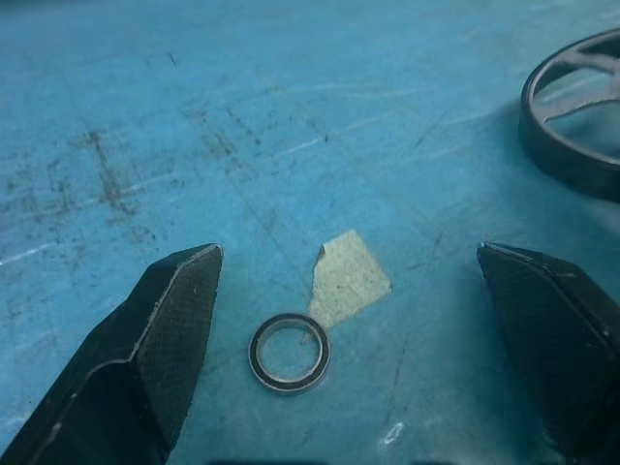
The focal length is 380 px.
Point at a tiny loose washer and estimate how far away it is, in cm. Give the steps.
Location: (289, 352)
Edges: (249, 353), (329, 353)
Size in pixels = 329 − 249 = 80 px
True size ≈ 2.0 cm
Distance = focal length × true size / size in pixels = 380 × 2.0 / 80 = 9.5 cm
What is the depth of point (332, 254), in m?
0.117
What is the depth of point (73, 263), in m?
0.118
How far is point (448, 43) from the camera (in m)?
0.203
